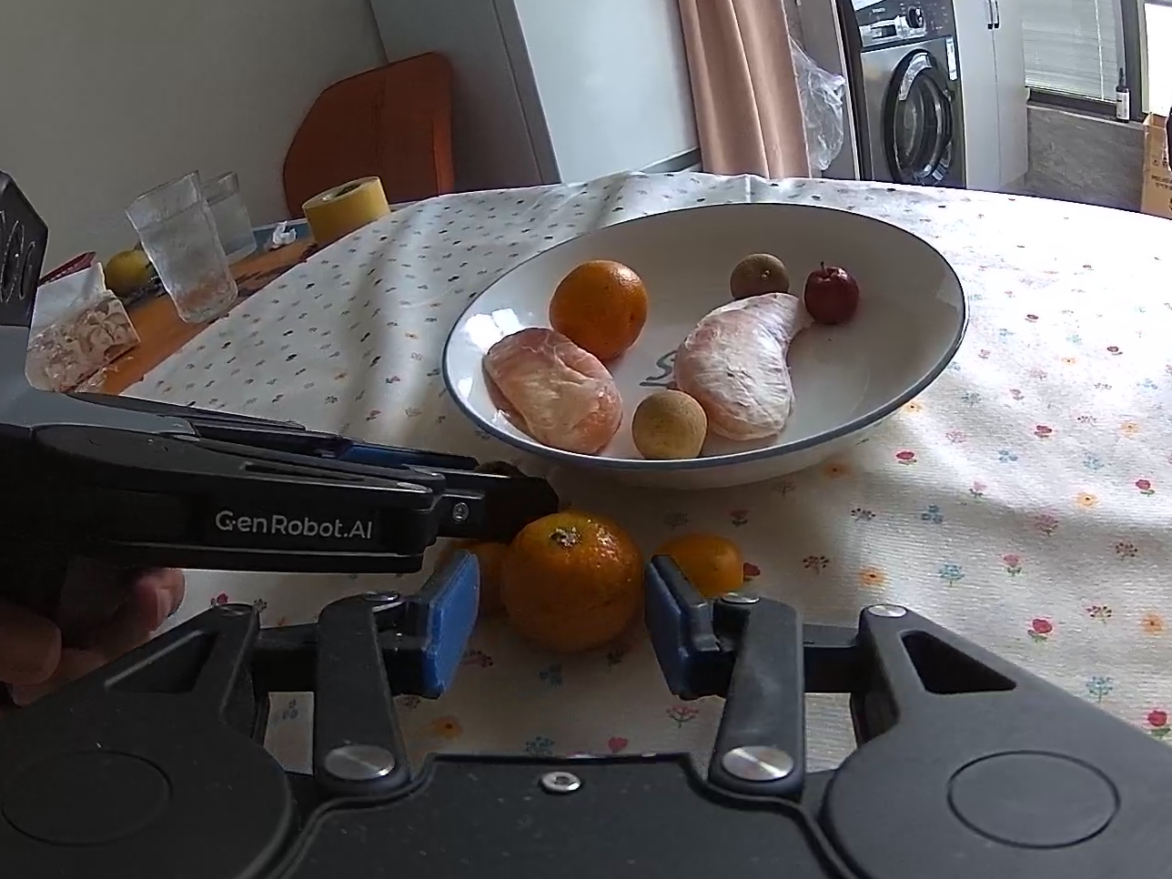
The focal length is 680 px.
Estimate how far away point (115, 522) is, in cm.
10.7
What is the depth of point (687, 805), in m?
0.052
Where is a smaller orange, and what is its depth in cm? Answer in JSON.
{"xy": [597, 306], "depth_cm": 28.1}
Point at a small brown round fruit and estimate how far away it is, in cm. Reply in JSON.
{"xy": [668, 425], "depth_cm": 21.8}
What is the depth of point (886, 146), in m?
1.512
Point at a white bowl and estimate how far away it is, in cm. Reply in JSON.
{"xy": [855, 372], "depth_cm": 24.6}
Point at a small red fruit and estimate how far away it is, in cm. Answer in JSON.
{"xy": [830, 294], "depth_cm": 27.2}
